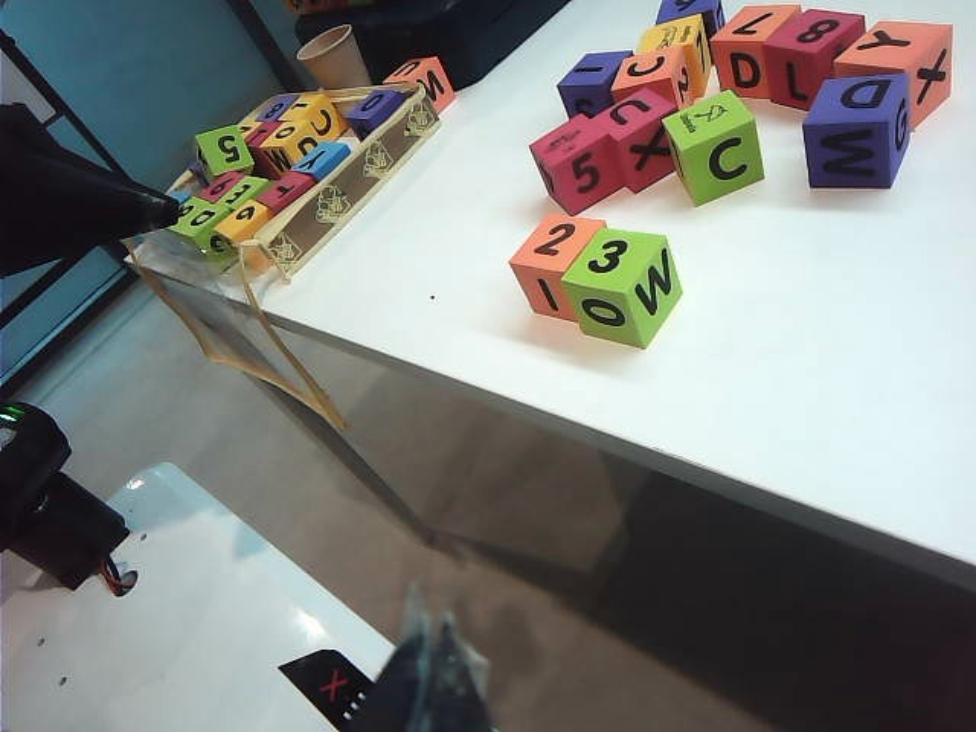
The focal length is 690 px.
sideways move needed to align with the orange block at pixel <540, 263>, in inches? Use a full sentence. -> Taken left-right from the claw, the orange block at pixel <540, 263> is located 1.2 inches to the right.
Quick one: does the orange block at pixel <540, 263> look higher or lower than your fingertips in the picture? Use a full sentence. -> The orange block at pixel <540, 263> is higher in the picture.
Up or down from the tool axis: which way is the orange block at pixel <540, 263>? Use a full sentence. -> In the gripper's frame, pointing straight at the orange block at pixel <540, 263> requires the gripper to move down.
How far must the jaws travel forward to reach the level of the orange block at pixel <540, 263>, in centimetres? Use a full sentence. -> The forward distance from the fingertips along the tool axis to the orange block at pixel <540, 263> is 36.3 centimetres.
